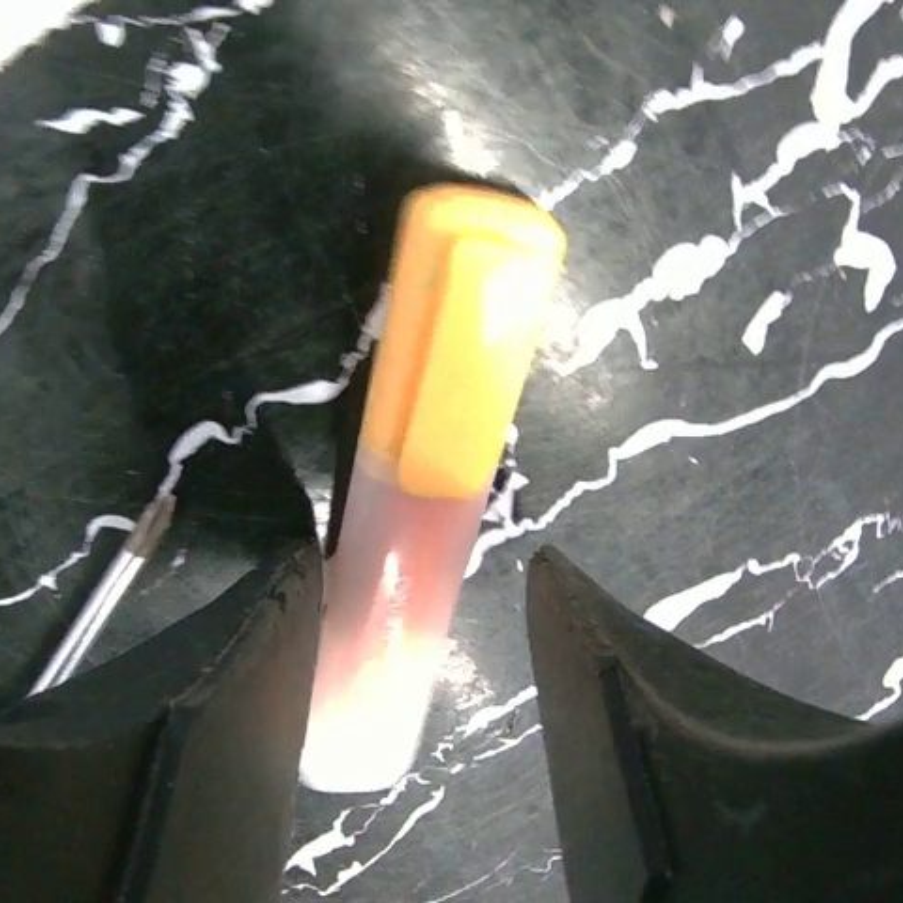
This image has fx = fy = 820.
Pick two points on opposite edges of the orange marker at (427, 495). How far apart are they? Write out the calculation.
True size: about 2.2 cm
Edges: (352, 477), (481, 509)
Size in pixels = sqrt((481 - 352)^2 + (509 - 477)^2) = 133 px
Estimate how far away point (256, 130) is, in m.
0.114
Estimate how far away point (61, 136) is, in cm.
11.0
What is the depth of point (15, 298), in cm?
11.9
